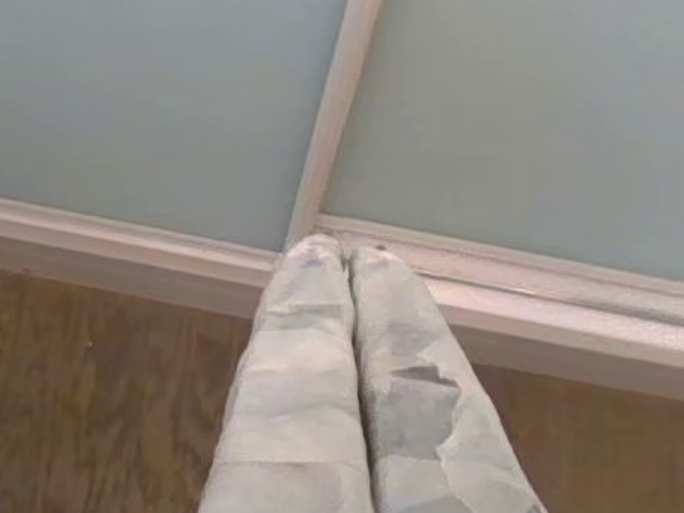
distance camera the point at x=643, y=179
Round it. It's 62 centimeters away.
Tell me the distance from the viewpoint to the point at x=146, y=258. Round it. Depth: 75 centimeters.
what depth is the point at x=158, y=346 at
Round it. Roughly 77 centimeters from the viewpoint.
Depth to the point at x=206, y=279, please. Round it. Looks like 76 centimeters.
I'd like the distance from the camera to the point at x=561, y=293. Round it. I'd estimate 77 centimeters.
how about the point at x=447, y=213, is it farther than 100 centimeters from the camera
Return a boolean. False
Depth estimate for the point at x=43, y=479, please. Round it. The depth is 70 centimeters.
